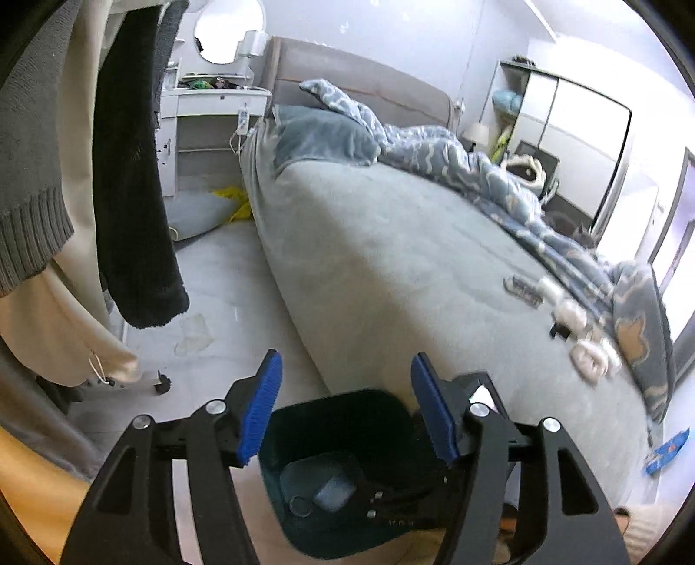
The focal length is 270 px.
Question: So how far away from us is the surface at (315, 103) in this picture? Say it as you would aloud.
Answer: One thousand one hundred ninety-eight millimetres.

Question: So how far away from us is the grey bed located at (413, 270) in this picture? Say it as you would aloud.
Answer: Four hundred five millimetres.

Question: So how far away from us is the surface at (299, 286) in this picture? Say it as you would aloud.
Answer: Six hundred fifty millimetres.

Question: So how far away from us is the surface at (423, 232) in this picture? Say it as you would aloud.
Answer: Five hundred five millimetres.

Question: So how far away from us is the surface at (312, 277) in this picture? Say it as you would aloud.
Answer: Five hundred eighty-nine millimetres.

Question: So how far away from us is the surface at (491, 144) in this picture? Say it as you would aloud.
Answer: Two thousand two hundred sixty-six millimetres.

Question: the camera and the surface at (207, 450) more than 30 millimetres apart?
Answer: Yes.

